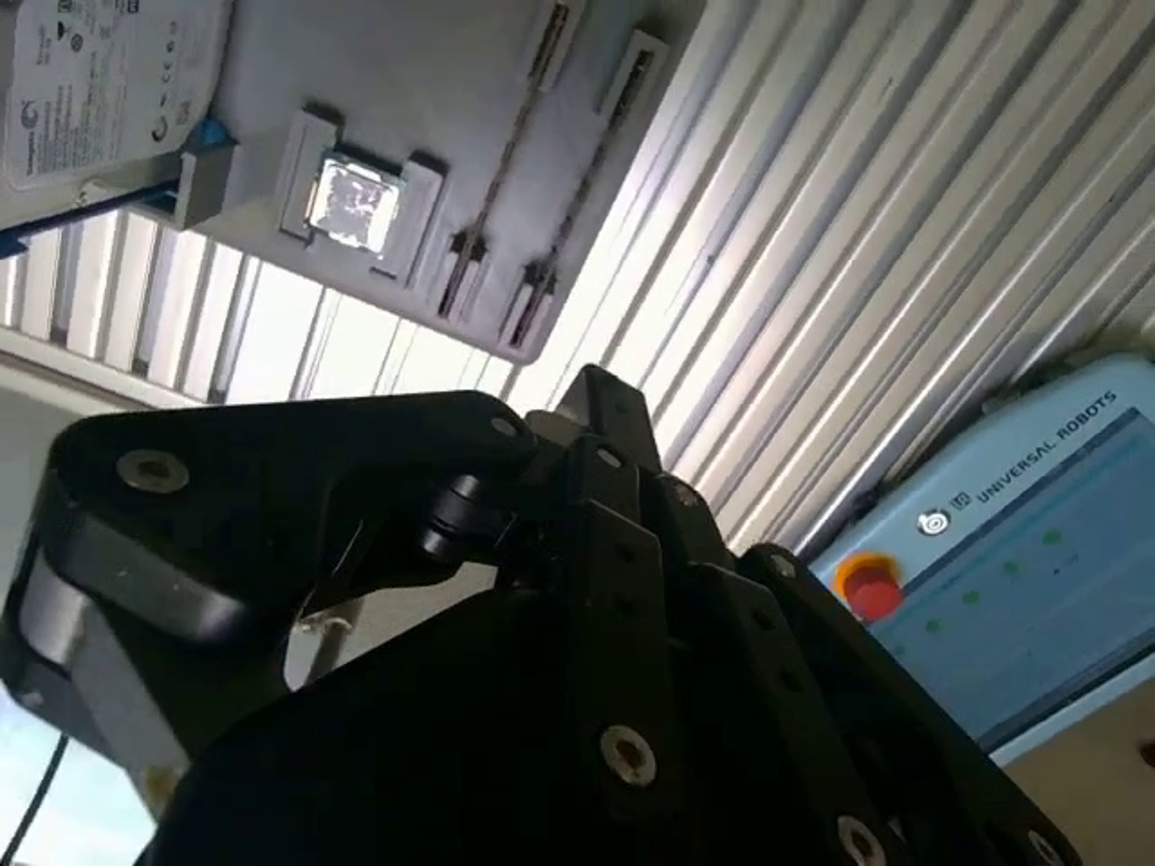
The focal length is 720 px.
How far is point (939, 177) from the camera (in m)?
0.33
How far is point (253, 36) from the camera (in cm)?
28.7
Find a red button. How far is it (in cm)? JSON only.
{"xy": [872, 587], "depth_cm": 37.8}
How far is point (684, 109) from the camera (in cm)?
31.0
